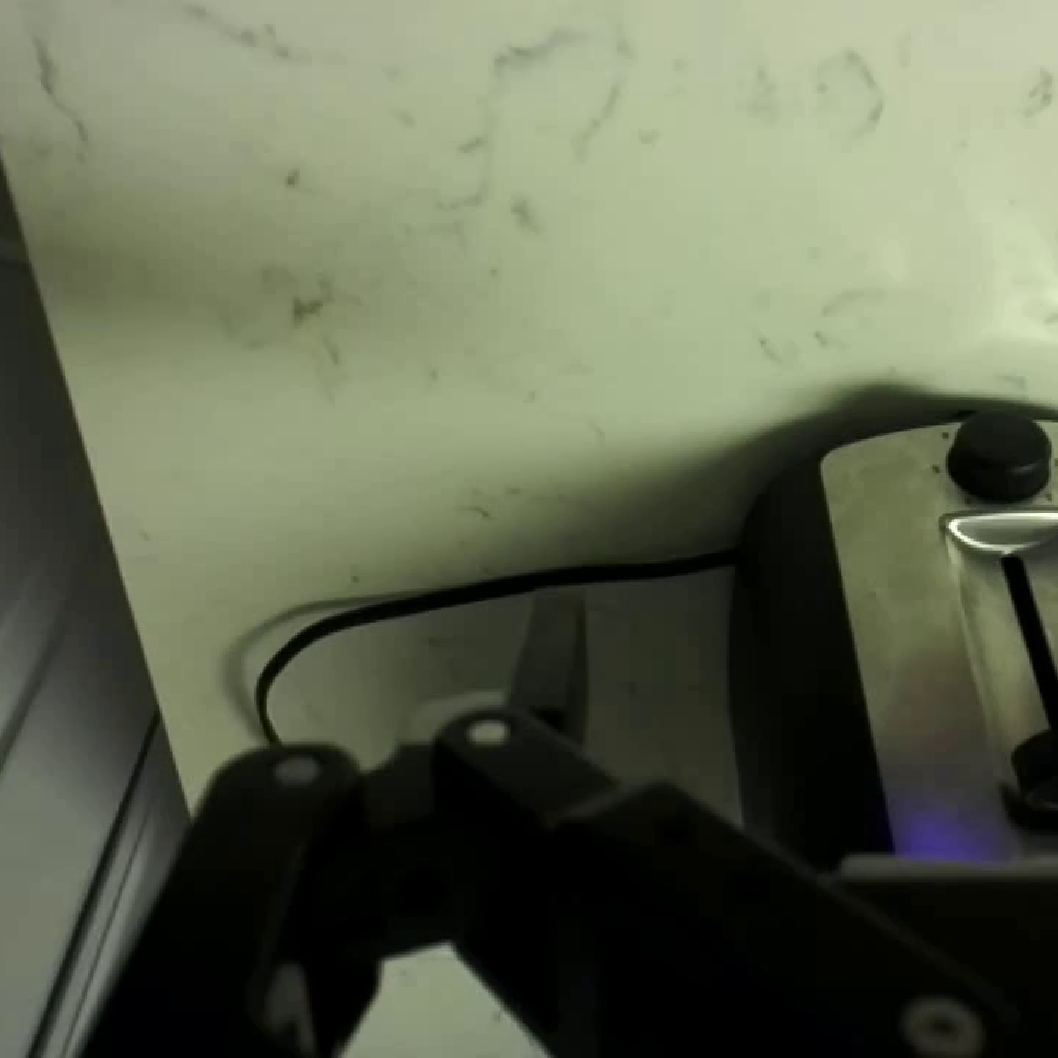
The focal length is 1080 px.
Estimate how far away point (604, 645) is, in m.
0.451
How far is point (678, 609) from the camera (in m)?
0.432
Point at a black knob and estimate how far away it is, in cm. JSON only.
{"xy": [999, 450], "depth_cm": 31.3}
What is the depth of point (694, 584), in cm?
42.1
